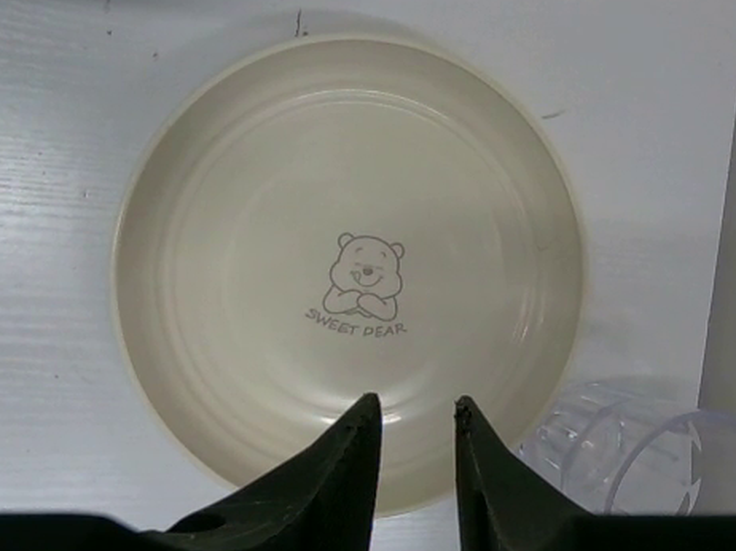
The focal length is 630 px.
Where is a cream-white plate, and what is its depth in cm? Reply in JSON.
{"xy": [348, 225], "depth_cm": 26.9}
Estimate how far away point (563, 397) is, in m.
0.32
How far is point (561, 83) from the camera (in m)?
0.29
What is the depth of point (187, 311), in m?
0.25
